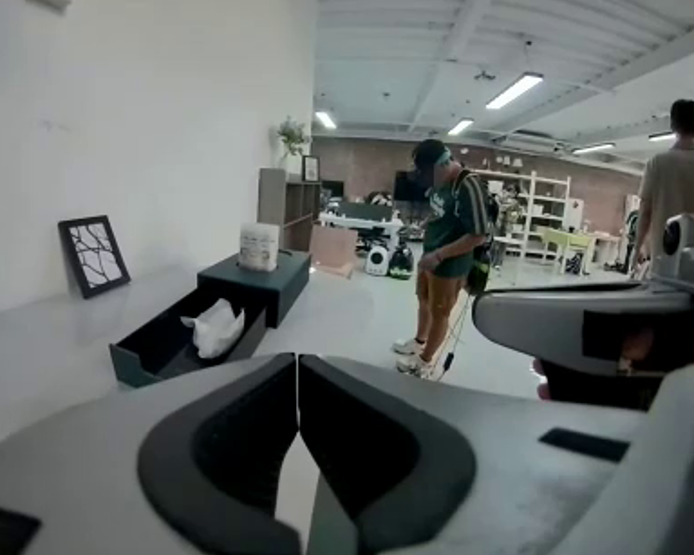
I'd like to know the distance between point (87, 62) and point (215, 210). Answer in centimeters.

roughly 61.7 cm

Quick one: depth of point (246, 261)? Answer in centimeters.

The depth is 47.2 cm.

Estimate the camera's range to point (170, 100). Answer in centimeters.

Approximately 51.0 cm.

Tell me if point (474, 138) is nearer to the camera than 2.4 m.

Nope.

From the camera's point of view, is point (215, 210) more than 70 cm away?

Yep.

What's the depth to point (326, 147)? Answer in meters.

It's 4.168 m away.

